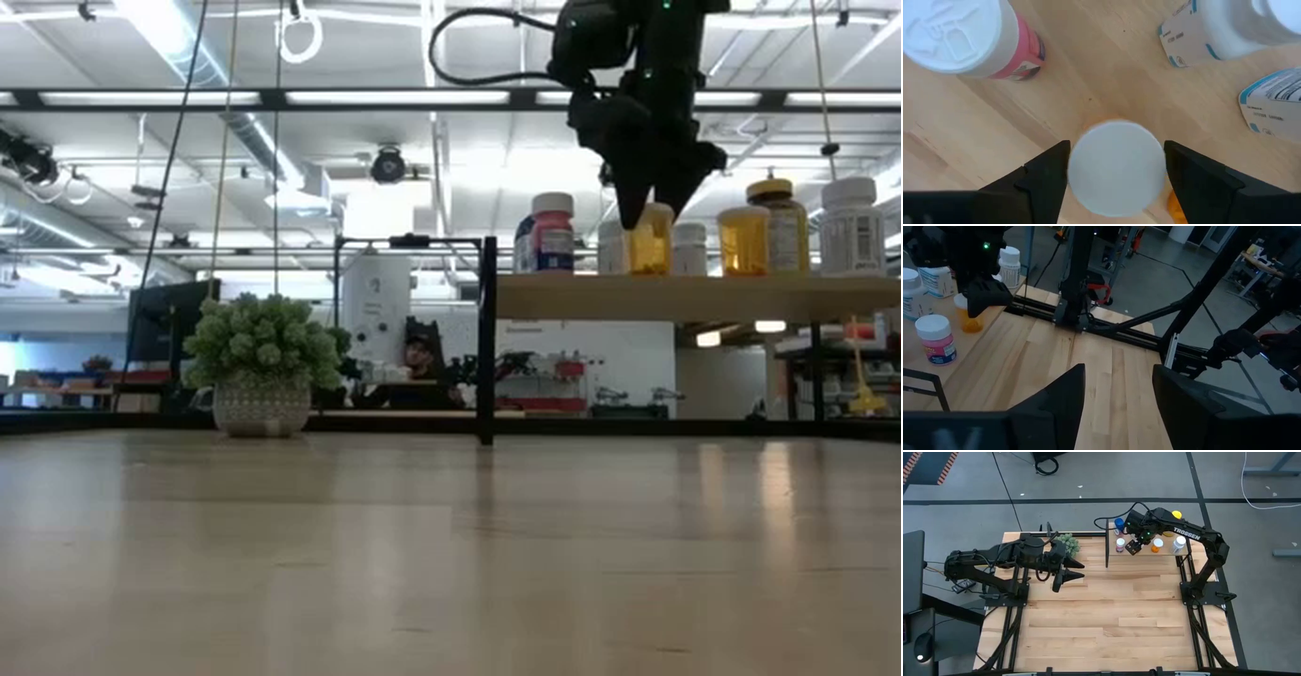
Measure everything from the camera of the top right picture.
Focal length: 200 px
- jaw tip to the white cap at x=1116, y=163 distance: 1.9 cm
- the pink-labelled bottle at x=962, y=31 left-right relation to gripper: left
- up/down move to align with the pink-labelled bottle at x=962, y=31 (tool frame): up: 5.8 cm
